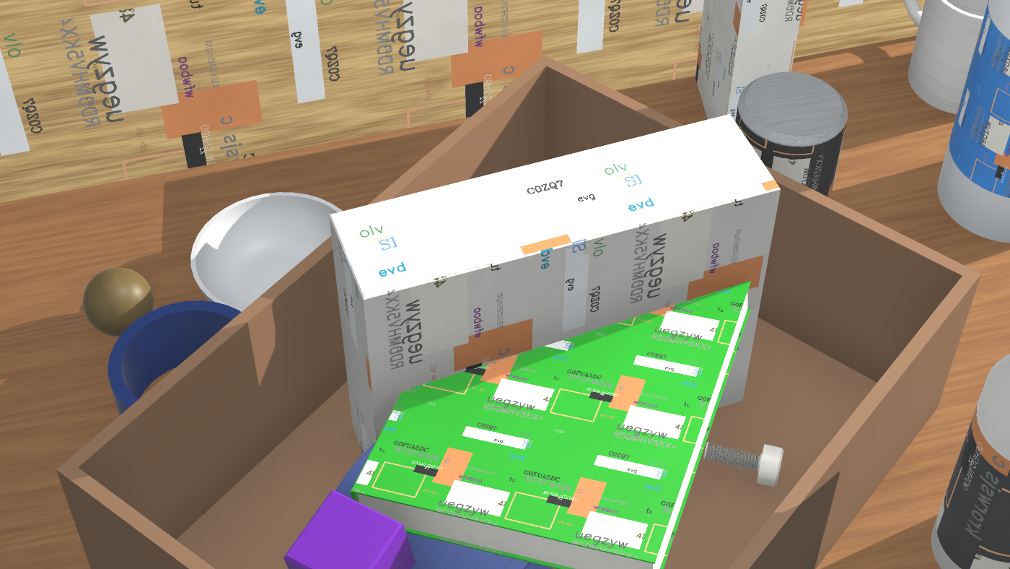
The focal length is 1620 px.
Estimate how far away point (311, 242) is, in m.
1.059
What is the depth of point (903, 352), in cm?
85.3
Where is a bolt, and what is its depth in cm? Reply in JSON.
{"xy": [760, 463], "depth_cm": 92.8}
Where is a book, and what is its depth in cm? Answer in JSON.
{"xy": [563, 441], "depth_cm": 82.2}
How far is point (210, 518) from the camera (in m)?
0.922
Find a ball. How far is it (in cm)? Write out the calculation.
Position in the image: (117, 300)
Edge pixels: (89, 320), (143, 278)
Apparent size = √((143 - 89)² + (320 - 278)²) = 68 px
Real size ≈ 4.1 cm
Depth = focal length × real size / apparent size = 1620 × 4.1 / 68 = 97.7 cm
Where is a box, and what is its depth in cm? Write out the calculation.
Position in the image: (547, 258)
Edge pixels: (339, 310), (768, 255)
Apparent size = √((768 - 339)² + (310 - 255)²) = 433 px
Real size ≈ 23.3 cm
Depth = focal length × real size / apparent size = 1620 × 23.3 / 433 = 87.2 cm
